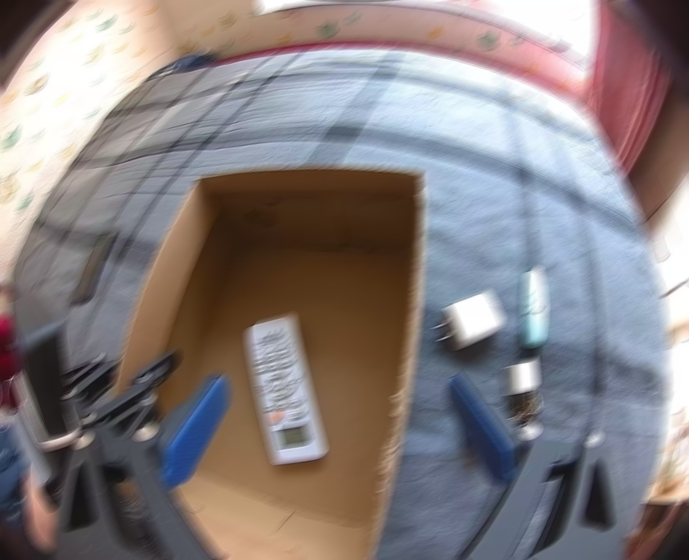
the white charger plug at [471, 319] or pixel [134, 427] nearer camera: pixel [134, 427]
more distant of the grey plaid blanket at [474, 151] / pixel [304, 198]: the grey plaid blanket at [474, 151]
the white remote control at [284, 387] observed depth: 224mm
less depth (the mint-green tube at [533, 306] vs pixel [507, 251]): the mint-green tube at [533, 306]
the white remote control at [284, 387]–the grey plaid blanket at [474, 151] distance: 437mm
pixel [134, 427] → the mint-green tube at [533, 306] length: 364mm
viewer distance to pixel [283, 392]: 221mm
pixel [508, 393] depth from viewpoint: 216mm
